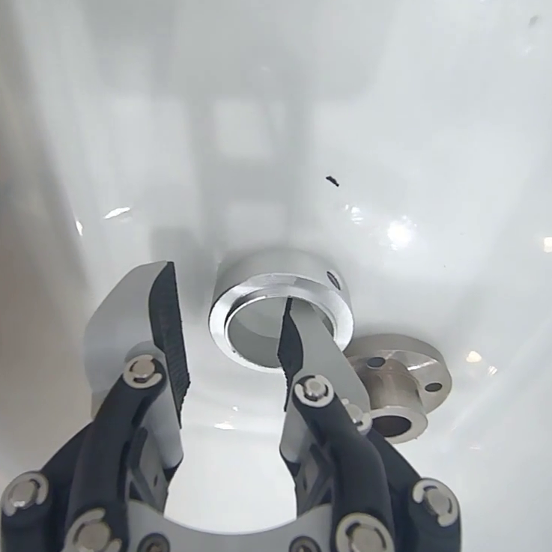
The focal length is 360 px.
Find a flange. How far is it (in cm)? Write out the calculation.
Location: (252, 293)
Endpoints: (210, 331), (345, 284)
Span in the image = √((345 − 210)² + (331 − 284)²) = 143 px
Physical span ≈ 4.9 cm
Distance from the camera = focal length × physical span / span in the image = 360 × 4.9 / 143 = 12.3 cm
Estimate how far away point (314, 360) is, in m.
0.10
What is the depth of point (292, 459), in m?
0.09
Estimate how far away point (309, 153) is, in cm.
9.7
